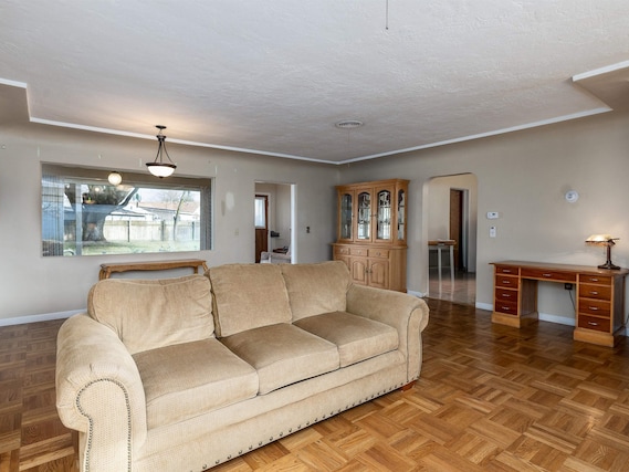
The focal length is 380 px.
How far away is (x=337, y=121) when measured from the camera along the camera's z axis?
3.93 m

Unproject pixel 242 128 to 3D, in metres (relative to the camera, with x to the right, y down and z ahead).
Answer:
(-0.81, -1.20, 4.21)

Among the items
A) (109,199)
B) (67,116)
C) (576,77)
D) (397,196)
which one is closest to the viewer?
(576,77)

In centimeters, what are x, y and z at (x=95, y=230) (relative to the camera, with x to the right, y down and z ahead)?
(-293, -7, 501)

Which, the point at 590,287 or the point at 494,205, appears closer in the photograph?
the point at 590,287

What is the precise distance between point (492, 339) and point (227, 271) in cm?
286

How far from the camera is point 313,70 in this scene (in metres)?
2.65

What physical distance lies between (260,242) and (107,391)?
7.94 metres

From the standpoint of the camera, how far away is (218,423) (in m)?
1.81

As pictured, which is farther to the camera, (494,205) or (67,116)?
(494,205)

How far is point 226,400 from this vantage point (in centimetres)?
183

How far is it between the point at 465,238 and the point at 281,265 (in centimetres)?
735

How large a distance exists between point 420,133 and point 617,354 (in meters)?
2.92

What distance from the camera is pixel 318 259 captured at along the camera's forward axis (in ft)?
23.5

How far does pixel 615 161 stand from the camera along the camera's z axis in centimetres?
409

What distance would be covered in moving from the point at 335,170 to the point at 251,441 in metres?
5.89

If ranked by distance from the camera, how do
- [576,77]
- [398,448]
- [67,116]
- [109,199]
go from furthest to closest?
[109,199]
[67,116]
[576,77]
[398,448]

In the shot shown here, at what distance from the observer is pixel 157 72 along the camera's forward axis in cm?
266

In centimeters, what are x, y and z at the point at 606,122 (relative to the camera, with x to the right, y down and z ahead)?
(307, -120, 401)

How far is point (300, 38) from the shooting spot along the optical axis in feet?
7.22

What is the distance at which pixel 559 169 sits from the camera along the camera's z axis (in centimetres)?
451

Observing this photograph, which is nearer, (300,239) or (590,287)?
(590,287)

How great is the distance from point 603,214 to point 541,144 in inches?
42.6
